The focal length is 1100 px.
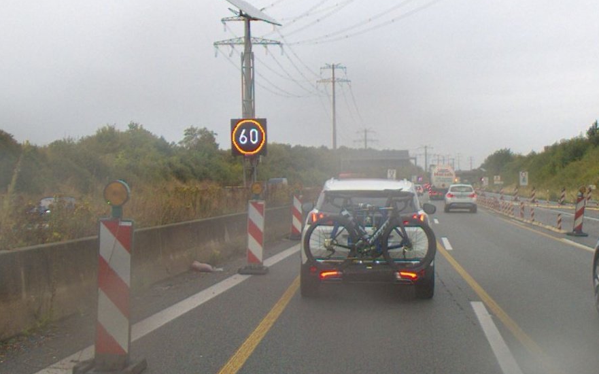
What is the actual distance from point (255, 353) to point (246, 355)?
0.12 metres

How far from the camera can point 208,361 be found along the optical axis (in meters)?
9.44

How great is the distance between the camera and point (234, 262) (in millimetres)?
21111

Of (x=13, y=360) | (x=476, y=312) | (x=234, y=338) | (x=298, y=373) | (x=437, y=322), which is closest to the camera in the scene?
(x=298, y=373)

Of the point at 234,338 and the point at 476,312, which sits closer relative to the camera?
the point at 234,338

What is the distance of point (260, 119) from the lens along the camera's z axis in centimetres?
3461

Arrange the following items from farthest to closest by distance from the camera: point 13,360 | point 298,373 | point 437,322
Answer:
point 437,322
point 13,360
point 298,373

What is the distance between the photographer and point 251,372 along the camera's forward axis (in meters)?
8.87

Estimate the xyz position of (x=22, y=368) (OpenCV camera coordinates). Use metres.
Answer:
(-2.25, 1.41, 9.12)

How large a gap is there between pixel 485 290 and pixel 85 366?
8.32 meters

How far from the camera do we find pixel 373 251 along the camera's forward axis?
13.4 metres

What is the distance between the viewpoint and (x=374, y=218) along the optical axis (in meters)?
14.0

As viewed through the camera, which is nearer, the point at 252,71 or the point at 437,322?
the point at 437,322

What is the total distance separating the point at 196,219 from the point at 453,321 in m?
9.92

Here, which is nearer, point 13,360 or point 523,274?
point 13,360

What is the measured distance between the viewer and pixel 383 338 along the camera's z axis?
11.1 meters

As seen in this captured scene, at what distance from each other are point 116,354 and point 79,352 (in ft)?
4.39

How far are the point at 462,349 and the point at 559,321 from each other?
8.12 feet

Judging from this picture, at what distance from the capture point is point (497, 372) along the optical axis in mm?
8927

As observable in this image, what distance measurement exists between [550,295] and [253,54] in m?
21.1

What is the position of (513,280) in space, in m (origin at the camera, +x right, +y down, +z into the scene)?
(3.48, 1.45, 17.68)

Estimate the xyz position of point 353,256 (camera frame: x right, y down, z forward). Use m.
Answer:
(0.66, 0.81, 13.53)

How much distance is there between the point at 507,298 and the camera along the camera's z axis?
14.8 m
